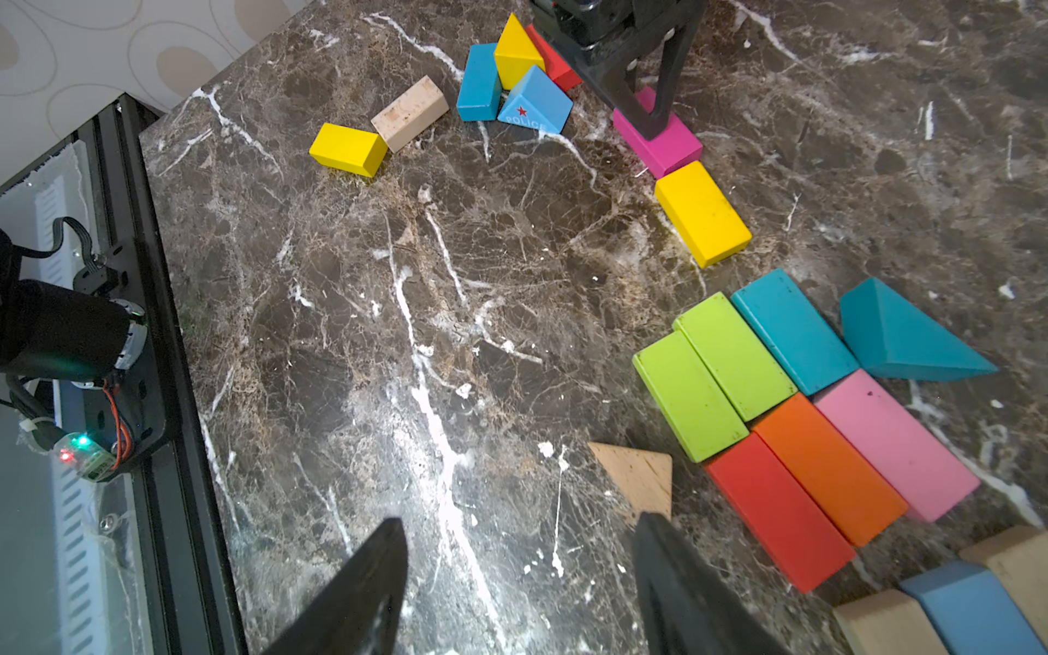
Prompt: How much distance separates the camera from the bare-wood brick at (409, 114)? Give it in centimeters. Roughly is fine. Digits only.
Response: 30

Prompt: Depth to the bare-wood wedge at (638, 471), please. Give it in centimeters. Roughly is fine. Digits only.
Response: 18

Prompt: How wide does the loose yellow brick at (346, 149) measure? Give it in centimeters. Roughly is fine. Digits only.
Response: 3

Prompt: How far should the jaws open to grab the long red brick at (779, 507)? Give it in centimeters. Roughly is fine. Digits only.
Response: 3

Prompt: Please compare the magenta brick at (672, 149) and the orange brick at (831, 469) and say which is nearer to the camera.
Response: orange brick

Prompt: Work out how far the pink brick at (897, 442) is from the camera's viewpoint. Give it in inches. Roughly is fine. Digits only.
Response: 7

